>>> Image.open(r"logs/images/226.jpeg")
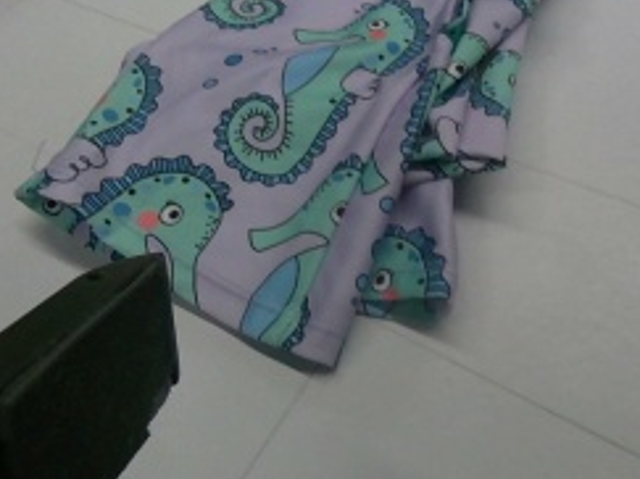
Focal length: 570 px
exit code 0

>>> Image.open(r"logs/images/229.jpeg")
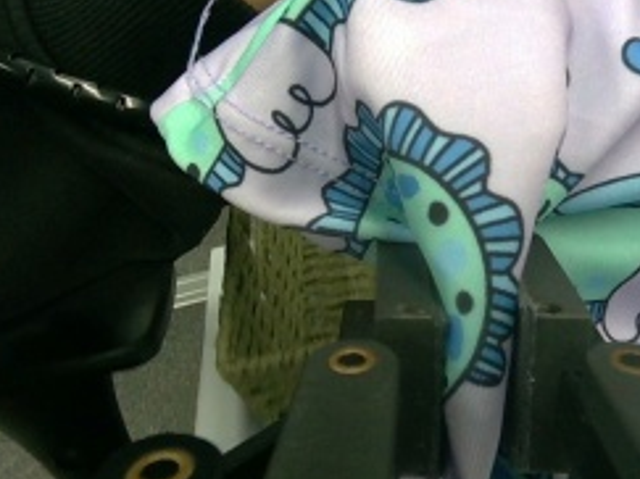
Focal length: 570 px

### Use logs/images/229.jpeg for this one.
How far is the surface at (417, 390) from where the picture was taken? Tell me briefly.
Around 8 cm.

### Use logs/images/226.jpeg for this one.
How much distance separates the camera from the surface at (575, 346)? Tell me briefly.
19 cm or so.

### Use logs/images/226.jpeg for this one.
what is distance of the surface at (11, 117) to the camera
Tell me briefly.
Roughly 32 cm from the viewpoint.

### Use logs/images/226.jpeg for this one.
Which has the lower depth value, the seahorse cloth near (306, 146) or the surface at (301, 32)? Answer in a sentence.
The seahorse cloth near (306, 146) is nearer the lens.

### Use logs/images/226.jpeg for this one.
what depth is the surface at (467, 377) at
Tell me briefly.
Somewhere near 19 cm.

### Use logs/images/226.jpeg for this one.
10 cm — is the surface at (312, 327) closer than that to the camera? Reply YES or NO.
NO

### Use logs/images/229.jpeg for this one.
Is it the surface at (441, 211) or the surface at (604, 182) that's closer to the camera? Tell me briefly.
The surface at (441, 211), it seems.

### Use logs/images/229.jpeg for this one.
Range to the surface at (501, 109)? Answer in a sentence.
I'd say 8 cm.

